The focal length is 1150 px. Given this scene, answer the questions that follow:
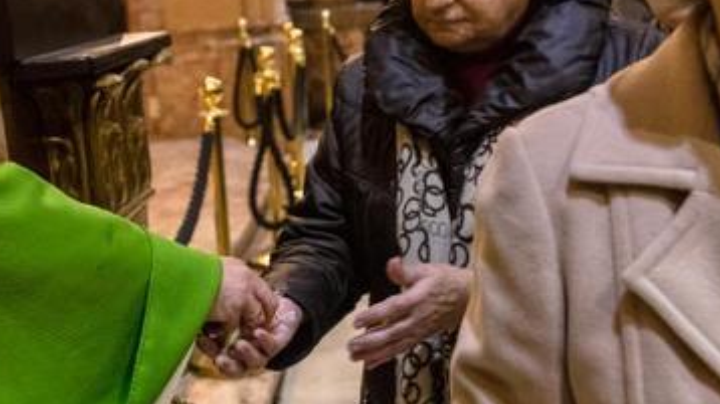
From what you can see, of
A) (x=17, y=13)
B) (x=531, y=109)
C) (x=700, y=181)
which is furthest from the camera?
(x=17, y=13)

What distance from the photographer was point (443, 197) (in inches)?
72.6

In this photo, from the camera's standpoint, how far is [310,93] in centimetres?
1011

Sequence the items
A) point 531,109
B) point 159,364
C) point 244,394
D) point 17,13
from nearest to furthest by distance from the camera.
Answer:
1. point 159,364
2. point 531,109
3. point 17,13
4. point 244,394

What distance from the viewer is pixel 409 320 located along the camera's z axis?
1.70 m

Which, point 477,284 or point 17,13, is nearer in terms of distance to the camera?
point 477,284

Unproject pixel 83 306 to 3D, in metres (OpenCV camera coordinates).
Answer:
(-0.34, 0.13, 1.40)

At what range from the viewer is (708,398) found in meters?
1.12

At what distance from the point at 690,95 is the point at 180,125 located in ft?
30.6

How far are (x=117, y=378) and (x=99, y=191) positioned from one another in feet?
4.99

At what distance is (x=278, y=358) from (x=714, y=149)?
0.91 meters

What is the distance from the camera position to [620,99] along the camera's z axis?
125 centimetres

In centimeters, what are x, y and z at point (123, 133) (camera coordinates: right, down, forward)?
(-65, -19, 315)

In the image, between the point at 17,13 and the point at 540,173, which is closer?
the point at 540,173

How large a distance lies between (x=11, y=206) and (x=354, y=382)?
4037 mm

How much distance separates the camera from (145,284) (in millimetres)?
1448

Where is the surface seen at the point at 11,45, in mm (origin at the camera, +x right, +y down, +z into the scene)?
(-738, -331, 2425)

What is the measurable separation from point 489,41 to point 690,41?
68 centimetres

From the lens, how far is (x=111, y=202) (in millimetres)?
3008

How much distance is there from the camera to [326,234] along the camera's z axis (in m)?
2.01

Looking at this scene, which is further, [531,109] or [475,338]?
[531,109]

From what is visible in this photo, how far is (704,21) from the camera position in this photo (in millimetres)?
1238

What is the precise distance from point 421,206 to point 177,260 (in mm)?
494
